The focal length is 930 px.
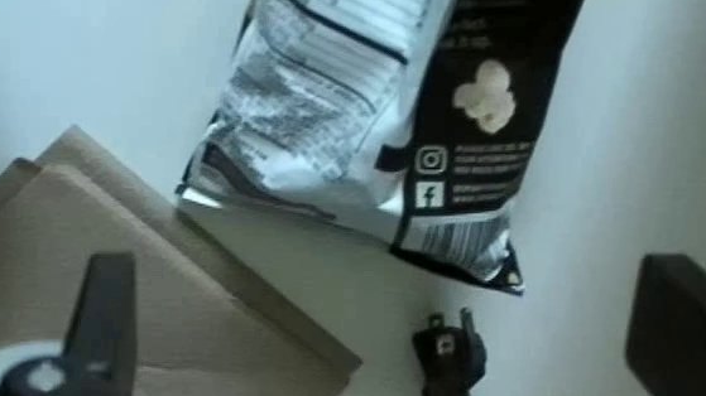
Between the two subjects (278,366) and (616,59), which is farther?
(278,366)

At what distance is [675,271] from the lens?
158 mm

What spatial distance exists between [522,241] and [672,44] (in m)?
0.089

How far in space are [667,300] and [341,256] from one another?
0.214m

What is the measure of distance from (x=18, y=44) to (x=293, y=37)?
0.347 ft

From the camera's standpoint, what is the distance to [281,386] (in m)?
0.395

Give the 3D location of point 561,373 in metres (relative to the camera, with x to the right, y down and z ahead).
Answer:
(0.086, 0.075, 0.413)

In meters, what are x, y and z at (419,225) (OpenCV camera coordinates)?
(0.020, 0.009, 0.299)

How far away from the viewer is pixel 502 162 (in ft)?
0.995

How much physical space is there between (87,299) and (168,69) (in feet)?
0.626

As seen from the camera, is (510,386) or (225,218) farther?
(510,386)

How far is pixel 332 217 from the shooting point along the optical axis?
0.976 feet

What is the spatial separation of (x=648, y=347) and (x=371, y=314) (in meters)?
0.224

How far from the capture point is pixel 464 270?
32.5cm

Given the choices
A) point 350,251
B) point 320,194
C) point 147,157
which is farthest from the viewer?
point 350,251

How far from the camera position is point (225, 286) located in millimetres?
360

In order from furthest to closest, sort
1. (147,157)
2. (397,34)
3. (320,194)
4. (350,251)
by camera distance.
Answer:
(350,251)
(147,157)
(320,194)
(397,34)

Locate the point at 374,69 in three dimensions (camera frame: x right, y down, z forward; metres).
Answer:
(0.005, -0.036, 0.264)

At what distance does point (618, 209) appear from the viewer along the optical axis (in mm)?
369

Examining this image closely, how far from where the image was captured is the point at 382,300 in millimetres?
380

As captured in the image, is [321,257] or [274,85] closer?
[274,85]

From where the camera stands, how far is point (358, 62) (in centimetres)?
26.2

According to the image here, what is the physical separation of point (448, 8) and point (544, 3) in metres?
0.042
